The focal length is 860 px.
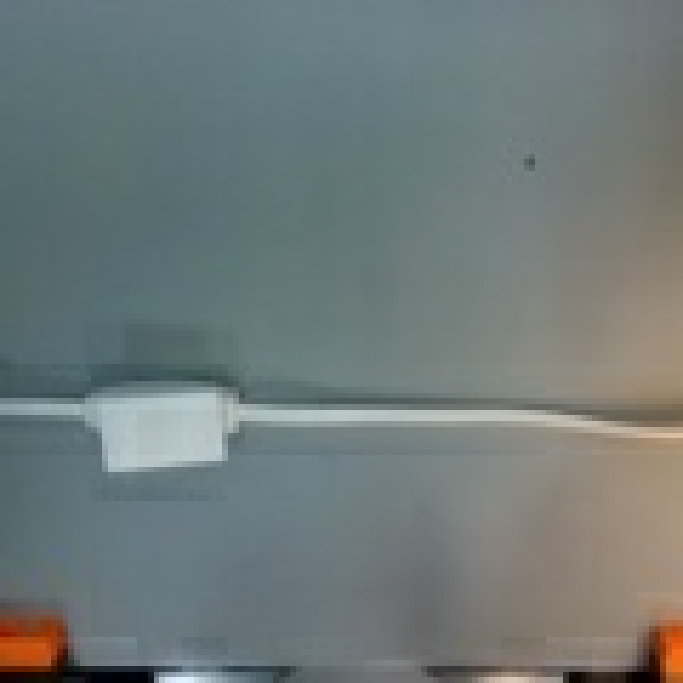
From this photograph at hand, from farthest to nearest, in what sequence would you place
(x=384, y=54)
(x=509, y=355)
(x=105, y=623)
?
(x=105, y=623), (x=509, y=355), (x=384, y=54)

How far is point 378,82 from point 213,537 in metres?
0.197

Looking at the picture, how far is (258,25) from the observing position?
0.295 meters

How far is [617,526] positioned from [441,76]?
0.645 feet

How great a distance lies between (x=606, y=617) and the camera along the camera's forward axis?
38.2cm

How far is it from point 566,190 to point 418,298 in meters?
0.067

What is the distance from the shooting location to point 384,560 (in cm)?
37.2

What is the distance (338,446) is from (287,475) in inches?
0.99

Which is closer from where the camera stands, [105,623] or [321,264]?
[321,264]

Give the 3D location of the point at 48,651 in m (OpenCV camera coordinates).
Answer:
(-0.138, 0.122, 0.376)

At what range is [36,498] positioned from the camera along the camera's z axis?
14.29 inches

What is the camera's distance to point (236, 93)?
30.3cm

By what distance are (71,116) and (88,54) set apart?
0.073ft

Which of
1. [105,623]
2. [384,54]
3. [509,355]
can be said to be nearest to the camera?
[384,54]

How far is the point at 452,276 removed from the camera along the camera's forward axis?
32.5cm

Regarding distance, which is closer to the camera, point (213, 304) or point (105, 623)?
point (213, 304)

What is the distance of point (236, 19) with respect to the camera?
29.5 cm

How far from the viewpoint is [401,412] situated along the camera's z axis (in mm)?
342

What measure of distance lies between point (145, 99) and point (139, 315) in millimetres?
80

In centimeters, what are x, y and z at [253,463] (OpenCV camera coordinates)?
(-4.8, 4.0, 35.7)

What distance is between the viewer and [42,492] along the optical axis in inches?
14.25

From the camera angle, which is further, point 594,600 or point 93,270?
point 594,600

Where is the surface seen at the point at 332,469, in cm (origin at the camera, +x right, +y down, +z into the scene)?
(-1.5, 4.2, 35.7)
